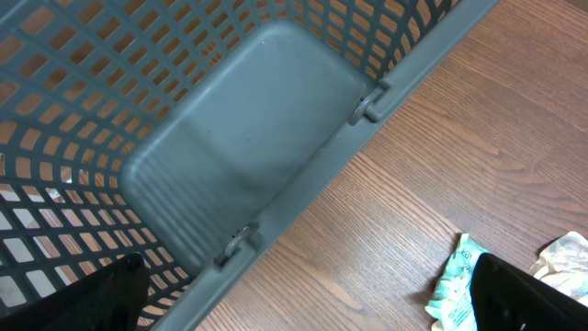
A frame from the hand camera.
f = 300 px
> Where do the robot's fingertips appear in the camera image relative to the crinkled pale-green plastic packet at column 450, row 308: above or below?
Above.
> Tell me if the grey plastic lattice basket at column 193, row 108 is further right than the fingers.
No.
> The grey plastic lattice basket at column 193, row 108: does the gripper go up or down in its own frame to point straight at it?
down
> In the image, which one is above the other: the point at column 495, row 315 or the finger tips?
The finger tips.
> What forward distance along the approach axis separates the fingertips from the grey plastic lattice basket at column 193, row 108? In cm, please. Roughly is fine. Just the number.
37
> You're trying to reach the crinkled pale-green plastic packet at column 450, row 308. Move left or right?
right
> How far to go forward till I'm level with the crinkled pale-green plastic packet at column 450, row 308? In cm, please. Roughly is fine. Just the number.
17
